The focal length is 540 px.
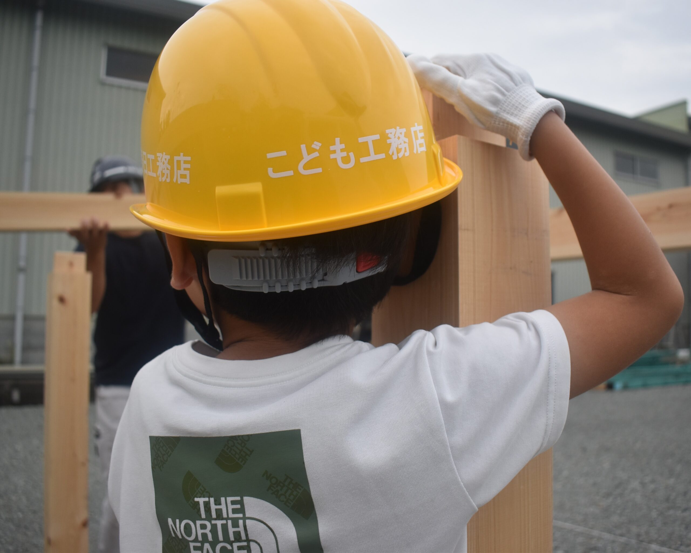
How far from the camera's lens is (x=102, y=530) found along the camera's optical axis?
1.39 metres

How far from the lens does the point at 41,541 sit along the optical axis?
12.9ft

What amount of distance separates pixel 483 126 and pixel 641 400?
35.6 ft

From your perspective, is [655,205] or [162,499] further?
[655,205]

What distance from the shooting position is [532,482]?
3.83ft

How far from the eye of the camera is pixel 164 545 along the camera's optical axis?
1.02 m

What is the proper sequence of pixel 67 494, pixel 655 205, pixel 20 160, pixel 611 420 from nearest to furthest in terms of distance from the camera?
1. pixel 655 205
2. pixel 67 494
3. pixel 611 420
4. pixel 20 160

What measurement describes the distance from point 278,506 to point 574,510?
14.5 feet

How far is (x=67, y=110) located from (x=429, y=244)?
11414 millimetres

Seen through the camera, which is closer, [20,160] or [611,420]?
[611,420]

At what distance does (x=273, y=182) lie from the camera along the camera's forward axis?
3.18 ft

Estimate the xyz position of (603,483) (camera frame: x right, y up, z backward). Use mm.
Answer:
(2495, -2004, -5211)

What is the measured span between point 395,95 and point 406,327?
0.54 m

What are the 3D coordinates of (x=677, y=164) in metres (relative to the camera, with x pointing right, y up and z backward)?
(12.04, 4.06, -19.50)

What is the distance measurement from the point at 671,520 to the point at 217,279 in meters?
4.78

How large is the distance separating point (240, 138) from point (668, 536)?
451cm

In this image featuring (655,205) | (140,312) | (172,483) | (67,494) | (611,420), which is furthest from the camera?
(611,420)

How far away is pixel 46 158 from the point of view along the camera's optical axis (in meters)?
10.4

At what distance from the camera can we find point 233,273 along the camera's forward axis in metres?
0.99

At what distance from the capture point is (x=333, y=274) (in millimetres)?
977

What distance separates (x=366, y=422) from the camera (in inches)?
35.4

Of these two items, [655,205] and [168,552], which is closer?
[168,552]

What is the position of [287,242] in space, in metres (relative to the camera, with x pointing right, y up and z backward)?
(-0.11, 0.06, -0.99)
